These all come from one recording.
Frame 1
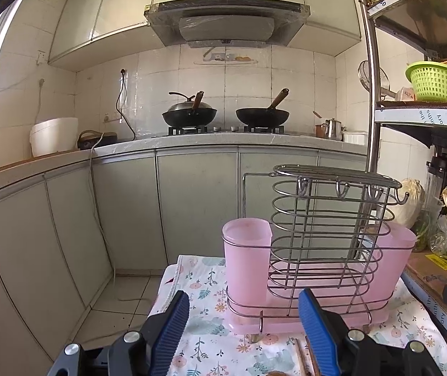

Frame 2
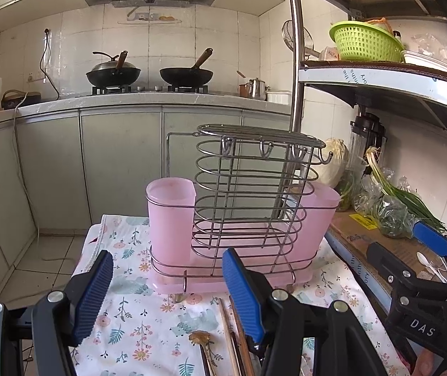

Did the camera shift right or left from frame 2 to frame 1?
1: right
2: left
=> 2: left
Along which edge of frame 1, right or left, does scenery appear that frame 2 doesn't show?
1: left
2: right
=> 1: left
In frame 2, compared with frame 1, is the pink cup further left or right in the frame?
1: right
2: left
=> 2: left
